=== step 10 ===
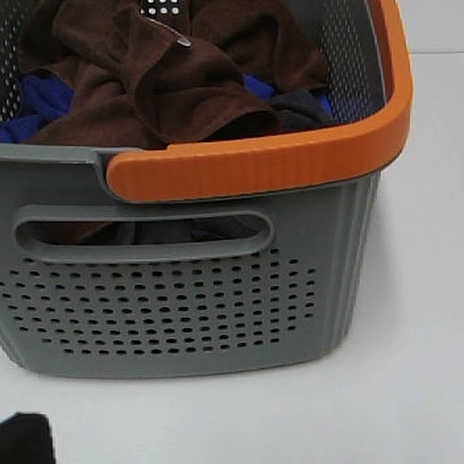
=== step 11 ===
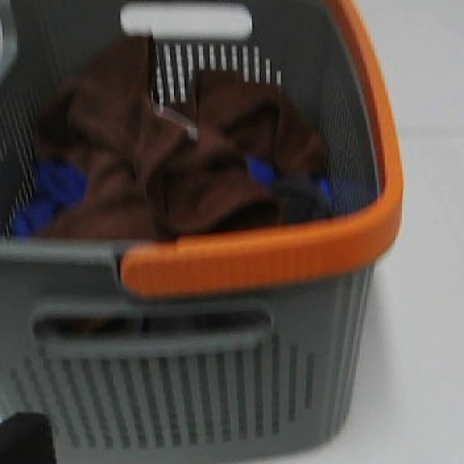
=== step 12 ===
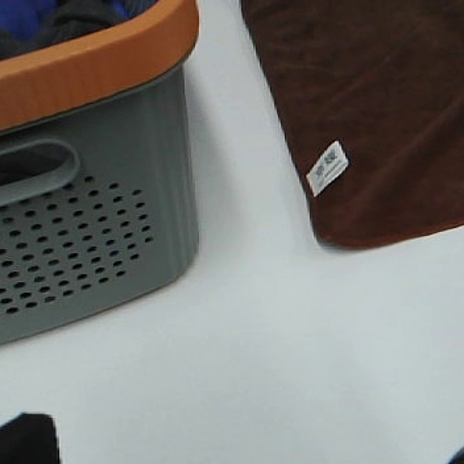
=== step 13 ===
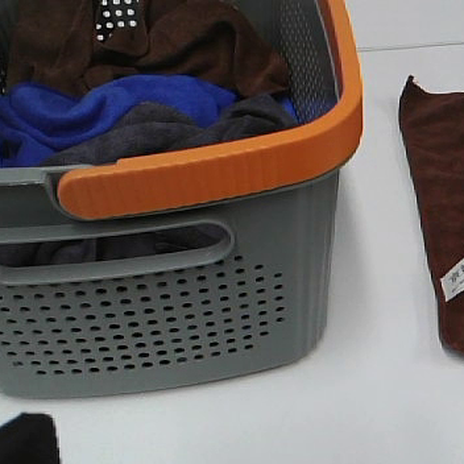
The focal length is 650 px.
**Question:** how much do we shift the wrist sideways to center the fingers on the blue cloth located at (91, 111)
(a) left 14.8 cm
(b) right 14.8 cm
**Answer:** a

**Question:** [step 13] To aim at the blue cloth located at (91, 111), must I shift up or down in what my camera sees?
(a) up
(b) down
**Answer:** a

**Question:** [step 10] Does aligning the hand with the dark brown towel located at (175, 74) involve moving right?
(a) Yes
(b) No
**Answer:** b

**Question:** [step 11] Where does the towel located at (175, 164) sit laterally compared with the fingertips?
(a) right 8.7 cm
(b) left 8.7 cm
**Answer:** b

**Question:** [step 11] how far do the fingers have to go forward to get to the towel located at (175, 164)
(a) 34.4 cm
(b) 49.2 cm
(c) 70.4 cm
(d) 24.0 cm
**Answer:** a

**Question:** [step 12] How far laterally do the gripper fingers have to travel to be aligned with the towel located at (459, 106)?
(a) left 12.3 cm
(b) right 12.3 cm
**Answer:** b

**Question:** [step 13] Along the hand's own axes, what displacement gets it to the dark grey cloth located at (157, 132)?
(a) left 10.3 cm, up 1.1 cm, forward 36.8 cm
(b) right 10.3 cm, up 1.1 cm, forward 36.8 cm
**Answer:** a

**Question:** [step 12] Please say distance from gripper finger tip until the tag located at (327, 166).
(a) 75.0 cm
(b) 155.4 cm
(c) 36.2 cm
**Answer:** c

